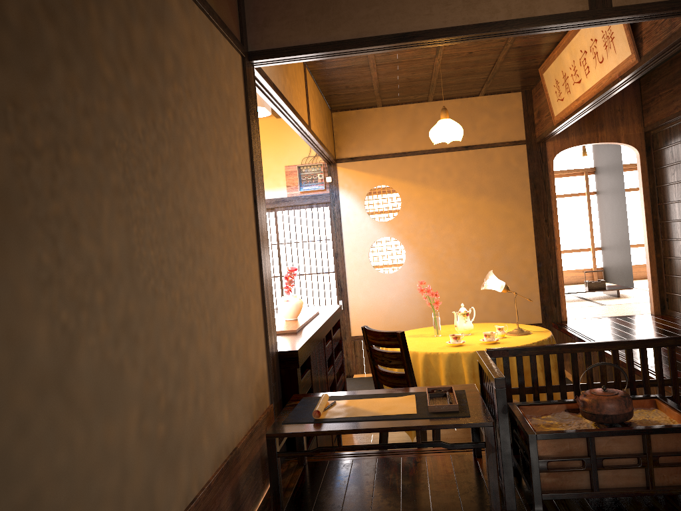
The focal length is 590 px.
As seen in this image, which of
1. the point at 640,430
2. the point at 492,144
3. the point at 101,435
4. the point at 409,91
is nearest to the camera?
the point at 101,435

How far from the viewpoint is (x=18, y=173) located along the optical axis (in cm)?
110

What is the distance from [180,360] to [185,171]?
0.62 meters

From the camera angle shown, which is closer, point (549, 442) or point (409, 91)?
point (549, 442)

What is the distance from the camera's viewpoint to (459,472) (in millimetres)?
2607

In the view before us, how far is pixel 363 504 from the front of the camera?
2370 mm

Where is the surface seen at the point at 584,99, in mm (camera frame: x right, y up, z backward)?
(1969, 1119, -4750)

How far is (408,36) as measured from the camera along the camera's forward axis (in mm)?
2859

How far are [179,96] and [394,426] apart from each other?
56.7 inches

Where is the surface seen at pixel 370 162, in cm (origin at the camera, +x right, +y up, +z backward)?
(35, 88, -677)

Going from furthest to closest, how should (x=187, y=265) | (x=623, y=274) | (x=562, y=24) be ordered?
(x=623, y=274) > (x=562, y=24) > (x=187, y=265)

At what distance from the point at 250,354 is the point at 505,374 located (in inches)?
46.9

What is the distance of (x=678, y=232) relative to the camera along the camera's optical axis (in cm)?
601

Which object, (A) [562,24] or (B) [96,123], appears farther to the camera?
(A) [562,24]

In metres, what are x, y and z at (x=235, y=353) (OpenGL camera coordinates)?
(-0.42, -0.46, -2.35)

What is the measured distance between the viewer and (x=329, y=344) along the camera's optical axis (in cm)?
434

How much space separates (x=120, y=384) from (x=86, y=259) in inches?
12.6

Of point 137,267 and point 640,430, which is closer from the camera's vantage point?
point 137,267

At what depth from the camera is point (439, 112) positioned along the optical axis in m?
6.69

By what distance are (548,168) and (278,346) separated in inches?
178

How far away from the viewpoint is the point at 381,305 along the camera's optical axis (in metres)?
6.75

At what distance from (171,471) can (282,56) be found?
2018 mm

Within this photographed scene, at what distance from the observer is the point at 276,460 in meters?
2.30
